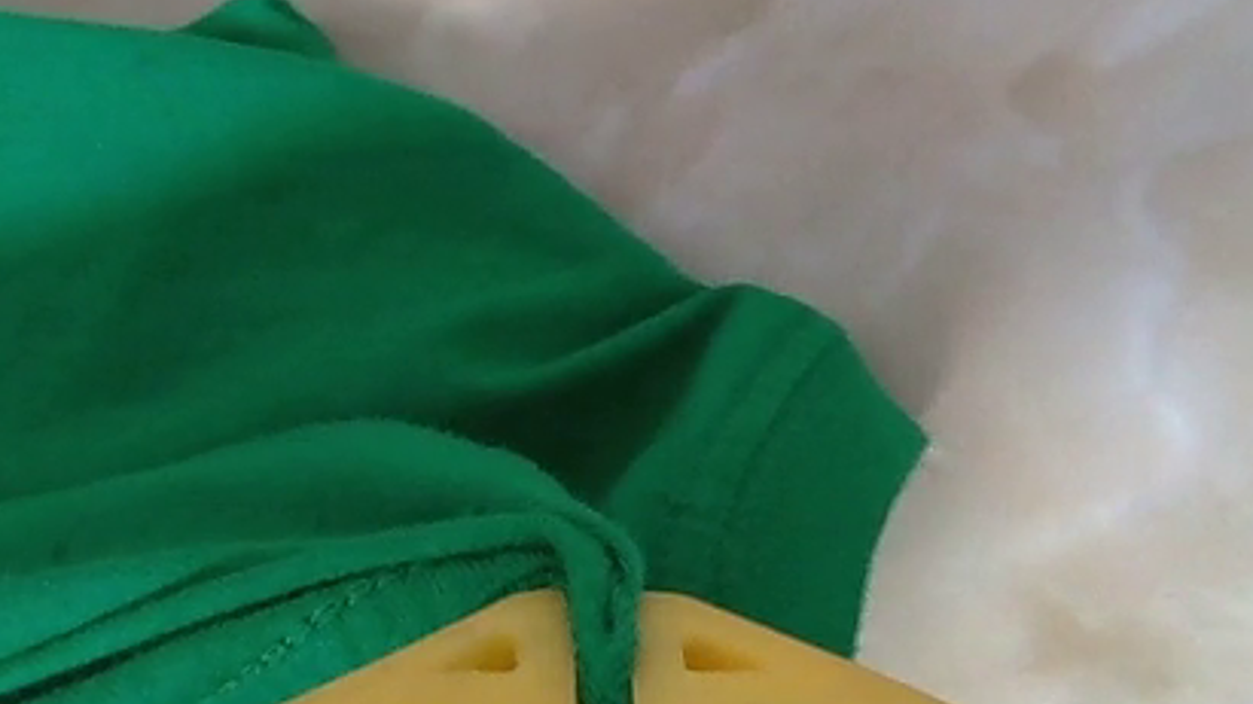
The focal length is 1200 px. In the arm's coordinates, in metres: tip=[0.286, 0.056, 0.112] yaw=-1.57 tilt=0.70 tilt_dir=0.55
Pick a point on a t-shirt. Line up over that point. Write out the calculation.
T-shirt: at (86, 385)
Going straight down, the gripper lands at: (823, 528)
Error right in the picture ≈ -0.133 m
Error up in the picture ≈ 0.020 m
Picture right, in the arm's axes = (cos(yaw), sin(yaw)) = (cos(-1.57), sin(-1.57)) = (0.001, -1.000)
Picture up, in the arm's axes = (-sin(yaw), cos(yaw)) = (1.000, 0.001)
Move = error right × picture right + error up × picture up = -0.133 × (0.001, -1.000) + 0.020 × (1.000, 0.001) = (0.020, 0.133) m
New position = tip + move = (0.286, 0.056) + (0.020, 0.133) = (0.306, 0.189) m
Distance to move = √(0.020² + 0.133²) = 0.134 m
Already lined up (within 0.02 m)? 0.134 ≥ 0.02, so no
